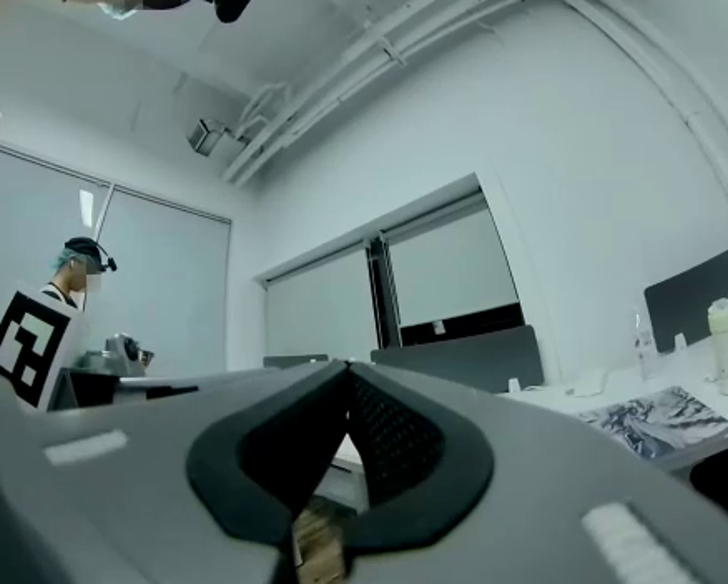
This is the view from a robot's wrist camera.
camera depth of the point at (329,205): 5.8 feet.
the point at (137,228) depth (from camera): 5.1 feet.
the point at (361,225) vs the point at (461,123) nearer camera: The point at (461,123).
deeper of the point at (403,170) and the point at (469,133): The point at (403,170).
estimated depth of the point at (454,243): 4.5 feet.
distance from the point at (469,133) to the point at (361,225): 2.8 feet.
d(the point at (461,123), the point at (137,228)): 8.2 feet.
